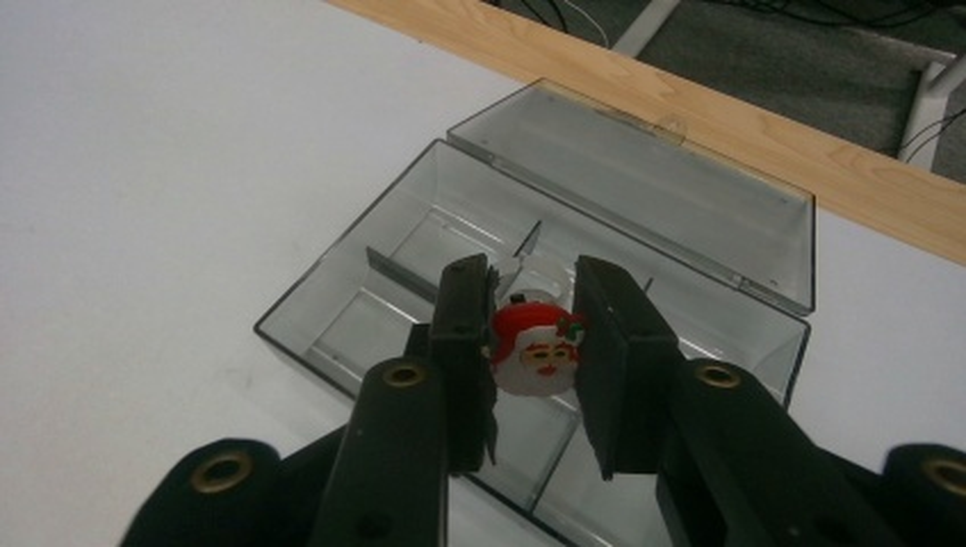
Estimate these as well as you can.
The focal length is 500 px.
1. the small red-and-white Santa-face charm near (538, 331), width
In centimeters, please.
1.5 centimetres.
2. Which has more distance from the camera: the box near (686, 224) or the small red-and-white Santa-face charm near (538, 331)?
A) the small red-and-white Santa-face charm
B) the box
B
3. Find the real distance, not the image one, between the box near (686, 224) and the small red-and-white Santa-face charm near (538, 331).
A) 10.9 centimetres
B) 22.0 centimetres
B
